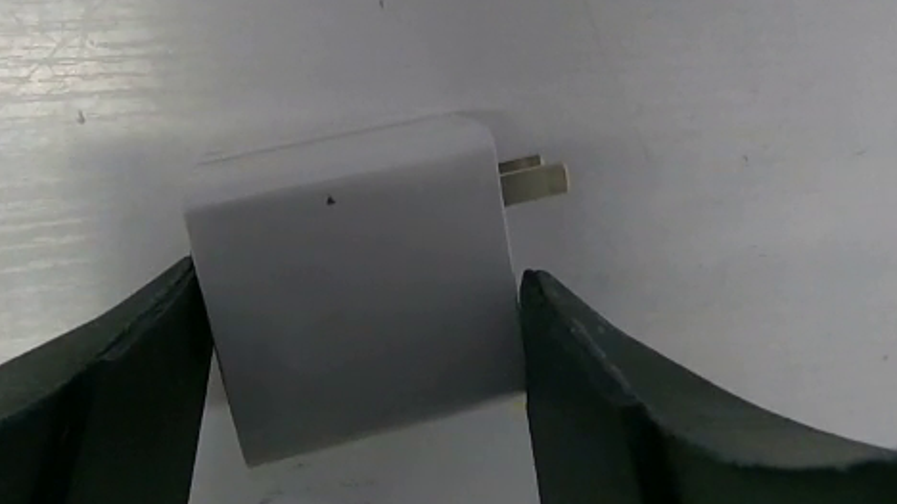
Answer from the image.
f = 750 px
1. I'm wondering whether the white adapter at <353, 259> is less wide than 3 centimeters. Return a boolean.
False
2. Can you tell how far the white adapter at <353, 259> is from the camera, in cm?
About 13.1 centimeters.
